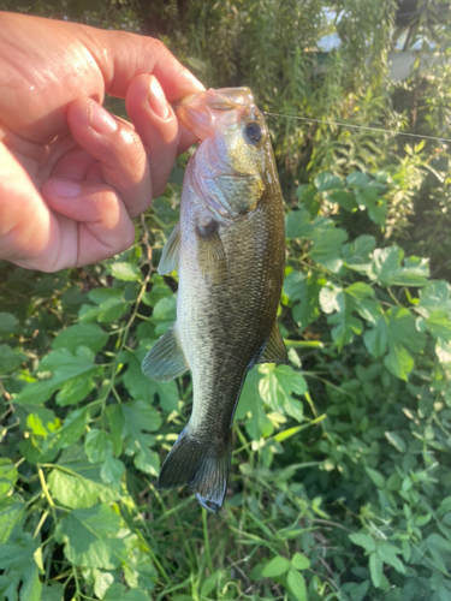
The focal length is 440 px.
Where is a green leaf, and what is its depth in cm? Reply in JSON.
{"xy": [60, 374], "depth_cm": 35.8}
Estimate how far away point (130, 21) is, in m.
0.475
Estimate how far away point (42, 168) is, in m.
0.316
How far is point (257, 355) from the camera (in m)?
0.300
